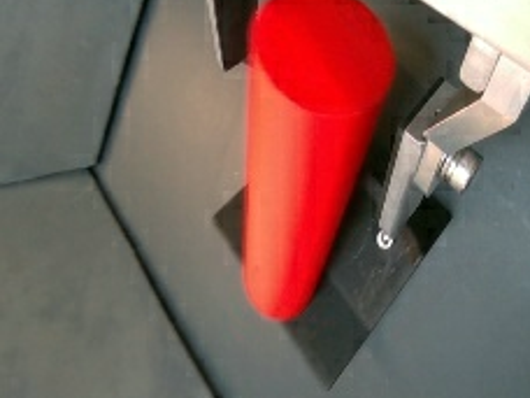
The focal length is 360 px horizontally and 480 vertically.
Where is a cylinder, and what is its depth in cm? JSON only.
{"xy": [324, 68], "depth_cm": 11.9}
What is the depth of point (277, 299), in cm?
21.2
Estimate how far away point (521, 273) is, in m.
0.197
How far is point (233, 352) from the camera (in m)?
0.318
